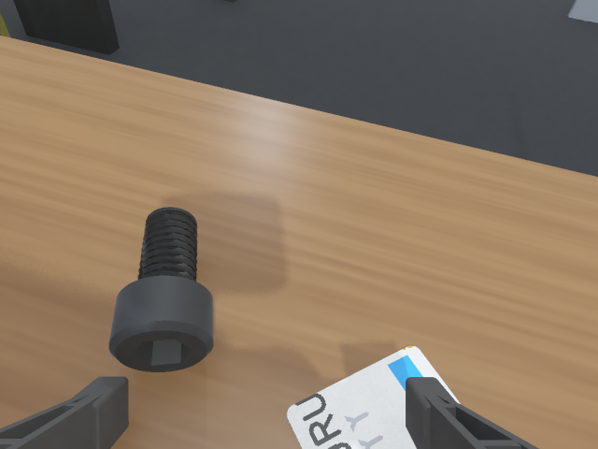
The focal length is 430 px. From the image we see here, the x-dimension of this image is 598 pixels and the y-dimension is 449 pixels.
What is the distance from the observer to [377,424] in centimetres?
13.6

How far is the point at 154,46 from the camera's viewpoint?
189.3 cm

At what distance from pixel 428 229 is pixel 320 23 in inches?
89.69

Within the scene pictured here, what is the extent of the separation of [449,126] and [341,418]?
5.496ft

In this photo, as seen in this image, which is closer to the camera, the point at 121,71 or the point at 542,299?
the point at 542,299

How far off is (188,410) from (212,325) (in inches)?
1.08

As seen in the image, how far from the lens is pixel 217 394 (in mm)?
139

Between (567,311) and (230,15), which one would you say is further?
(230,15)

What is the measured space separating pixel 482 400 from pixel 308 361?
60 millimetres

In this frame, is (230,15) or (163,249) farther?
(230,15)

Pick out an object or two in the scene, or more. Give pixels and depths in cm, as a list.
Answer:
- bolt (164, 300): 12.5 cm

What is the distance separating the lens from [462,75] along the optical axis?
195.6cm

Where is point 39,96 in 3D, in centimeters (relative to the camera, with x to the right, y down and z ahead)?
(-15.0, -7.4, 24.5)

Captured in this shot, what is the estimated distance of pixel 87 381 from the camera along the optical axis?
0.138 meters

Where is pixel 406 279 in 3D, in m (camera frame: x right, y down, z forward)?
(0.045, 0.023, 0.178)

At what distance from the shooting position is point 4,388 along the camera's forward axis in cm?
13.4

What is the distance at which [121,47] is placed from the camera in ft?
6.103

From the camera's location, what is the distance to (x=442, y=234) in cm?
19.7
